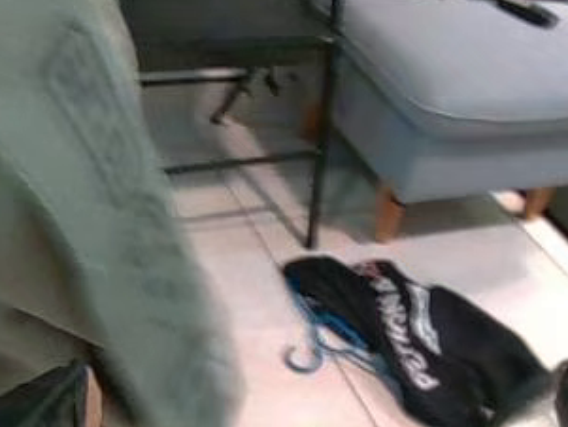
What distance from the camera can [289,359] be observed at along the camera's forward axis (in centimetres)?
109.8

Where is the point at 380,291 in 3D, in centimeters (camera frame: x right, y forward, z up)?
(15.0, 119.5, -12.4)

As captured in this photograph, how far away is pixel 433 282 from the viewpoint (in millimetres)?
1289

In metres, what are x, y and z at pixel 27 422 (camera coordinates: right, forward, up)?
(-0.029, 0.083, -0.023)

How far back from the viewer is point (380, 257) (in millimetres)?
1329

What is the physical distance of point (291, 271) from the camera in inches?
48.91

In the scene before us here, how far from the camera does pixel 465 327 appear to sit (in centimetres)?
115.5

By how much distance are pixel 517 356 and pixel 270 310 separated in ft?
1.229

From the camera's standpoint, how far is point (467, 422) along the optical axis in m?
1.039

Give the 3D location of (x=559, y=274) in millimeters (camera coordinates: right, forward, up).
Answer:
(489, 1373, -111)

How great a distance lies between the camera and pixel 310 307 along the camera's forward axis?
1192 mm

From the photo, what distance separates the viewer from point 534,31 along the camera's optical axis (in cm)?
131.6

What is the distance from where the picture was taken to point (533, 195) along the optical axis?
1465 millimetres

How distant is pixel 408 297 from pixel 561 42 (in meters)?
0.493
